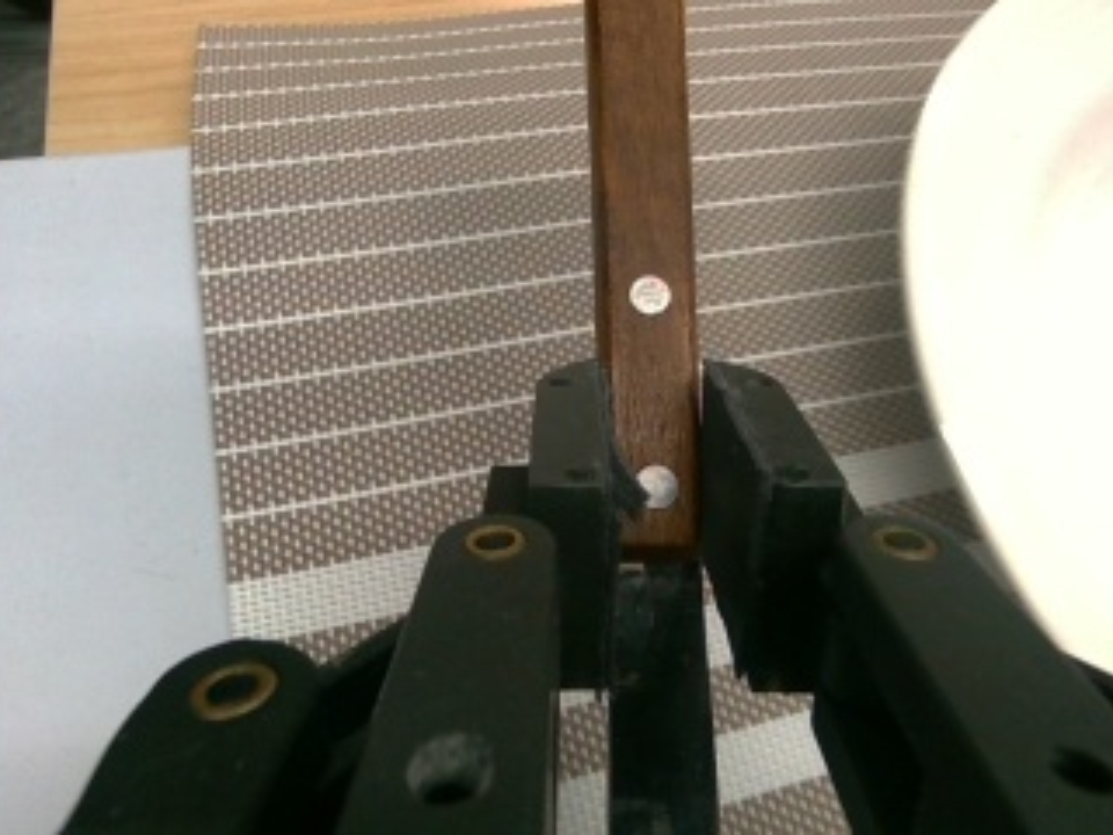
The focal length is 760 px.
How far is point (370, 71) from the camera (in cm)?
18.5
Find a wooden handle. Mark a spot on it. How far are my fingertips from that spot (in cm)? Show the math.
Where the fingertips would meet: pixel (644, 431), depth ≈ 11.2 cm
Wooden handle: pixel (631, 356), depth ≈ 10.4 cm
Forward = object depth − fingertip depth = 10.4 − 11.2 = -0.8 cm
Right of the fingertips ≈ -0.3 cm
Down from the fingertips ≈ -1.0 cm
Straight-line distance = √(forward² + right² + down²) = √((-0.8)² + (-0.3)² + (-1.0)²) = 1.3 cm
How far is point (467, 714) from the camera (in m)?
0.05
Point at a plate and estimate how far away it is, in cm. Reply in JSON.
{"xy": [1111, 186], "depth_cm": 17.2}
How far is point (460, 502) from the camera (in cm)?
14.5
